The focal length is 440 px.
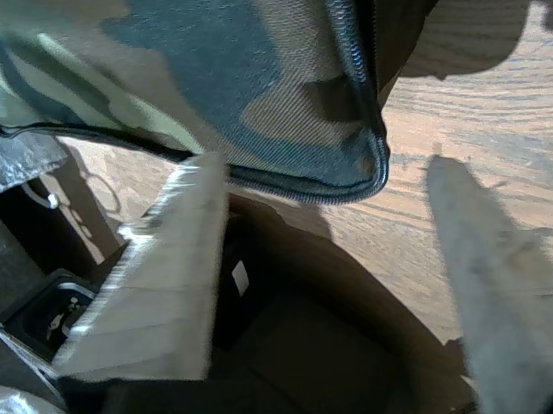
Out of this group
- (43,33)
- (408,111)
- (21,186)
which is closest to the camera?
(43,33)

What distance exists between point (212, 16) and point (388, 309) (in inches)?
17.41

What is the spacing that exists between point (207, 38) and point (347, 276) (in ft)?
1.304

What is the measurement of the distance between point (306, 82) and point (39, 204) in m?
0.848

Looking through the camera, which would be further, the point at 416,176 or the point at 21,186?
the point at 21,186

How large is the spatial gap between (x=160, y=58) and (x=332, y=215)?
0.300m

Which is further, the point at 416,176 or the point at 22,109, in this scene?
the point at 416,176

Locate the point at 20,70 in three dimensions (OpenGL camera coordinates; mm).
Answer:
(-144, 77, -249)

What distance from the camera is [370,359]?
1.600 ft

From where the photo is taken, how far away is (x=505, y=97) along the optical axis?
0.281m

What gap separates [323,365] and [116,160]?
38.6 cm

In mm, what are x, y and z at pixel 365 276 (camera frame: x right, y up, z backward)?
(100, -78, -493)

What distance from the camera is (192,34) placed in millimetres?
151

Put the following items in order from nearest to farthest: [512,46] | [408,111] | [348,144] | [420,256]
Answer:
[348,144]
[512,46]
[408,111]
[420,256]

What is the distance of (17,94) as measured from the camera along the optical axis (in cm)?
27.3

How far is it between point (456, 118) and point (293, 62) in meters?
0.214

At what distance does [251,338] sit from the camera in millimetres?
450

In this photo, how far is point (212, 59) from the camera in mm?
156

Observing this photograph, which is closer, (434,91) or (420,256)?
(434,91)

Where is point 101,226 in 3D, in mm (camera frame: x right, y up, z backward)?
(-324, -36, -829)

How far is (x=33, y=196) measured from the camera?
83.7 cm

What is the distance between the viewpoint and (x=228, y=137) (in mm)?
196

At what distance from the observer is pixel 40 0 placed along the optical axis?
18.5cm
